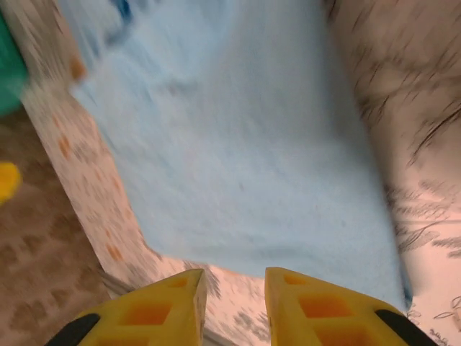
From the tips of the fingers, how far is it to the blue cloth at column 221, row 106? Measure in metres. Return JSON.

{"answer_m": 0.100}

